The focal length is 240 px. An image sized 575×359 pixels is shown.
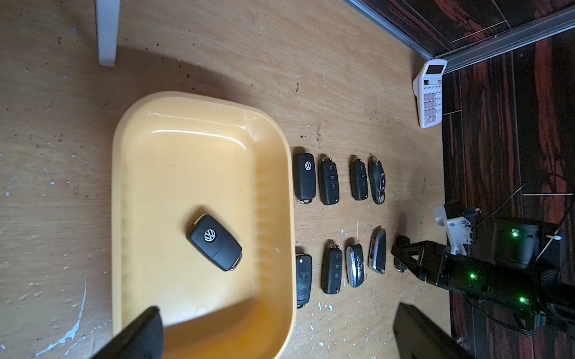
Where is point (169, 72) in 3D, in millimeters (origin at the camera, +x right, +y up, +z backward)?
(-129, 109, -257)

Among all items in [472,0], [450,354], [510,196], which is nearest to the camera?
[450,354]

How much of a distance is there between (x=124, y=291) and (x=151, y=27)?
0.818 feet

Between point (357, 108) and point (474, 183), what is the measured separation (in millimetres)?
450

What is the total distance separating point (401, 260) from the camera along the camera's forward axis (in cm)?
49.1

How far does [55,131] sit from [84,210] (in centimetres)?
6.7

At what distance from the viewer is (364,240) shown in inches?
18.34

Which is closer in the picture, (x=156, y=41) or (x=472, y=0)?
(x=156, y=41)

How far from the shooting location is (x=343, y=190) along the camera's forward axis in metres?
0.435

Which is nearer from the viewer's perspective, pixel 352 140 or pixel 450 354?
pixel 450 354

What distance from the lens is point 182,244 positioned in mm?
251

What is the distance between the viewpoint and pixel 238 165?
0.297 m

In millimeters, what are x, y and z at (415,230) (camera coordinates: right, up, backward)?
(306, -115, -598)

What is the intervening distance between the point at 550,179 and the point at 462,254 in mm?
345

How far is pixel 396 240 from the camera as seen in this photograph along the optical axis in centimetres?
53.5

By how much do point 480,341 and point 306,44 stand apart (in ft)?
2.674

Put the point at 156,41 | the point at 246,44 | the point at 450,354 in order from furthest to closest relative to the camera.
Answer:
the point at 246,44 → the point at 156,41 → the point at 450,354

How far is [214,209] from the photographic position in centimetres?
27.5

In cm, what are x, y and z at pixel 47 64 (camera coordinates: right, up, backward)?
(-20.4, 9.2, -19.5)

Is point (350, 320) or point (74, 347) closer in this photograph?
point (74, 347)

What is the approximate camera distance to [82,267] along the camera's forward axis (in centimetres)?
20.3

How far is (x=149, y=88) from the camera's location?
0.798 ft

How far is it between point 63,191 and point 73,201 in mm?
10
